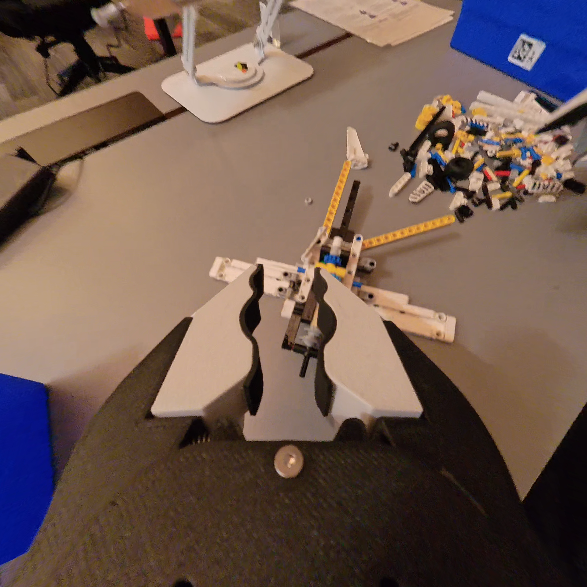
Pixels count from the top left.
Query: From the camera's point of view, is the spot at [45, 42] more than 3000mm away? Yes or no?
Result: no
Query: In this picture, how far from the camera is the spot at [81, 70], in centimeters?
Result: 153.1cm
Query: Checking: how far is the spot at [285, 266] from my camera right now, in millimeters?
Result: 246mm
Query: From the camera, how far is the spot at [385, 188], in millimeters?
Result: 304mm
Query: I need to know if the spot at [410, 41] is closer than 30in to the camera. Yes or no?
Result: yes
